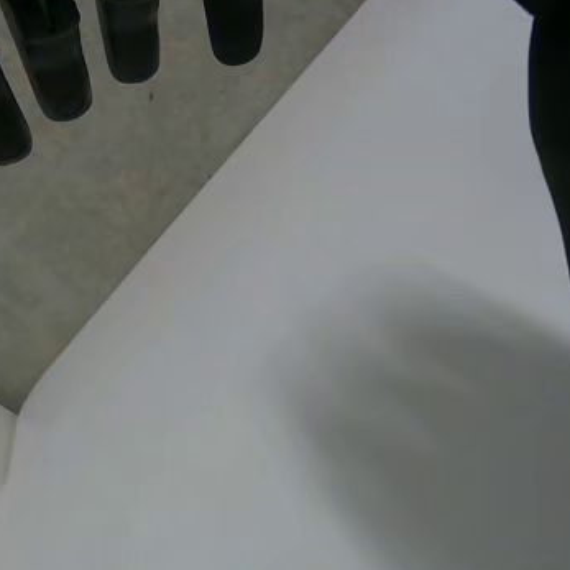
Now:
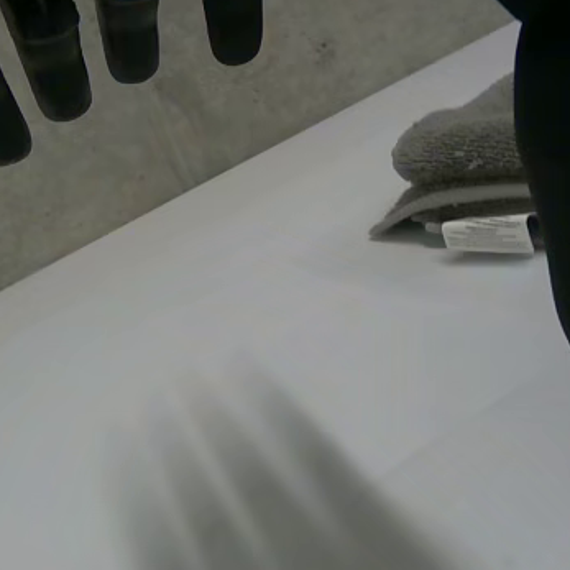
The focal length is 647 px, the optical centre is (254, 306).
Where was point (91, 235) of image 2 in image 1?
[270, 99]
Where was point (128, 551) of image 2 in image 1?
[555, 302]
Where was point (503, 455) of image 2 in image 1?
out of view
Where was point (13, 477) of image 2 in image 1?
[344, 303]
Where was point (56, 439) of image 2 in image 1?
[370, 255]
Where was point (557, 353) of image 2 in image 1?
out of view
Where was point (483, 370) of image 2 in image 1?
out of view
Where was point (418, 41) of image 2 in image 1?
out of view
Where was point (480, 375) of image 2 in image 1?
out of view
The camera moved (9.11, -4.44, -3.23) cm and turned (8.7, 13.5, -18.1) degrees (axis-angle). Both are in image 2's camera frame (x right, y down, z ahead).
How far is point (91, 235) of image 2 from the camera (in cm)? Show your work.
Same point in image 1: (270, 99)
Lens distortion: small
Corrected for the turn = (270, 99) rotated by (-8.7, -13.5, 18.1) degrees = (168, 191)
Parallax in x = 168 - 91 = 77 px
Pixels from centre = 168 - 254 = -86 px
Depth = (focal length · move right - pixels from centre · move ahead) / parallax = (647 · 9.11 - (-86) · (-3.23)) / 77 = (5894.17 - 277.78) / 77 = 5616.39 / 77 = 72.9 cm
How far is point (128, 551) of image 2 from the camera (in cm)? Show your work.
Same point in image 1: (555, 302)
Lens distortion: small
Corrected for the turn = (555, 302) rotated by (-8.7, -13.5, 18.1) degrees = (364, 462)
Parallax in x = 364 - 128 = 236 px
Pixels from centre = 364 - 254 = 110 px
Depth = (focal length · move right - pixels from centre · move ahead) / parallax = (647 · 9.11 - 110 · (-3.23)) / 236 = (5894.17 - (-355.3)) / 236 = 6249.47 / 236 = 26.5 cm
